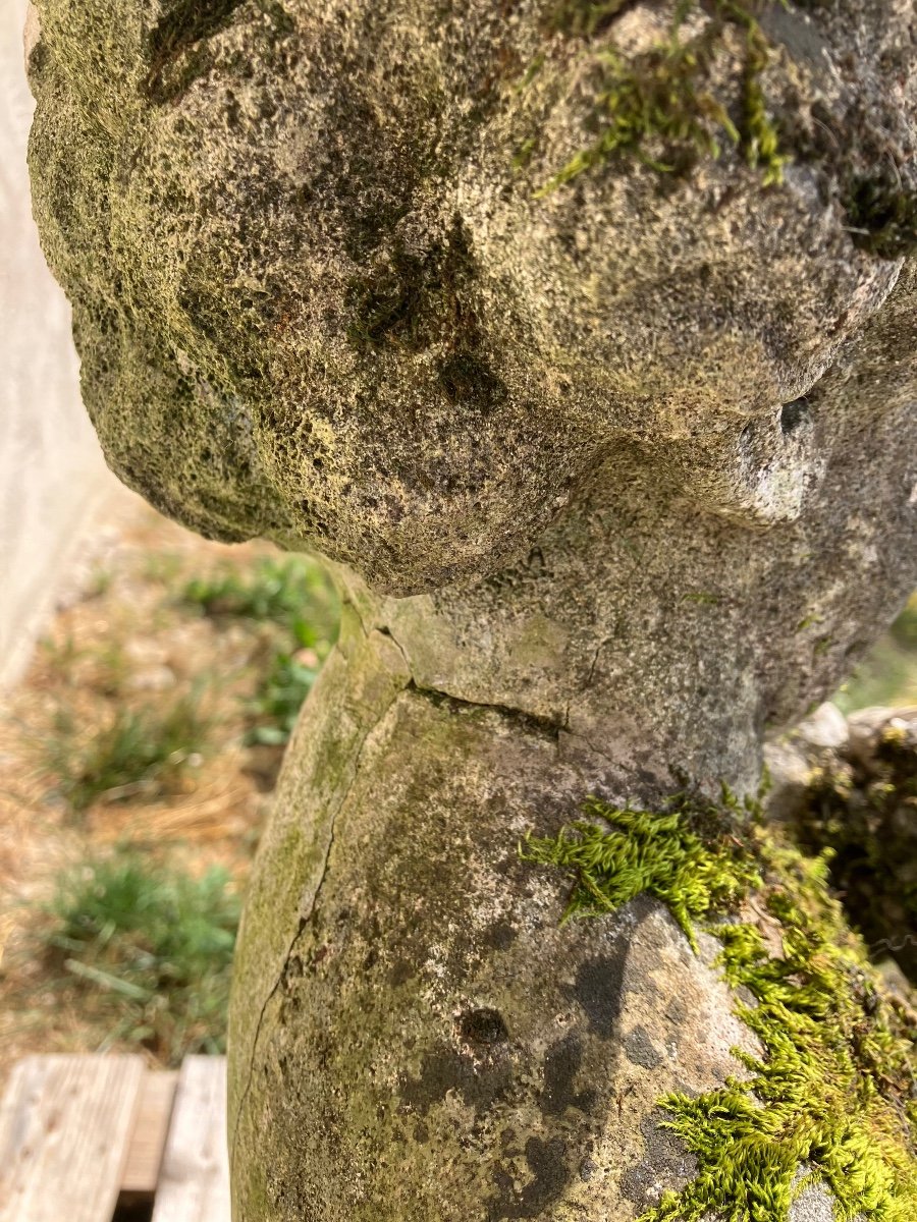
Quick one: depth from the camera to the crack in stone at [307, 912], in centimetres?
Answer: 43.7 centimetres
